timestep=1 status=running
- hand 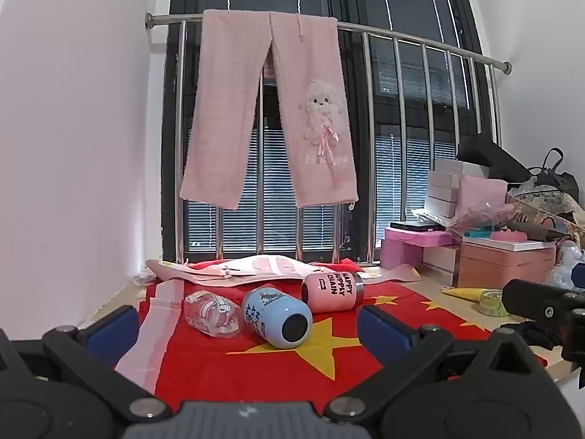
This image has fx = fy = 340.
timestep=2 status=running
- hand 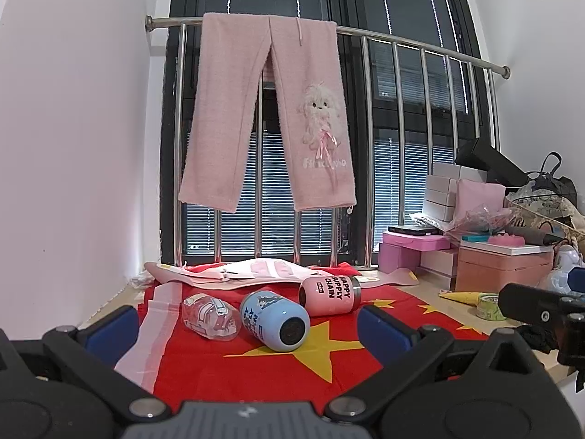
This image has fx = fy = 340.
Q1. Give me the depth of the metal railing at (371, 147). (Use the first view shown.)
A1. 44.8 inches.

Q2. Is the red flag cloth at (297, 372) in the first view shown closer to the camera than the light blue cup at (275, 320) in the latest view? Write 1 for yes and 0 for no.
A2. 1

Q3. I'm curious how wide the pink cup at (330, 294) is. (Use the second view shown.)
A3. 3.3 inches.

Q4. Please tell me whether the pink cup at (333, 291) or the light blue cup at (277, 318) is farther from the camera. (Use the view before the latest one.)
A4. The pink cup.

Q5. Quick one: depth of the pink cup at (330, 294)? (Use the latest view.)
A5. 26.1 inches.

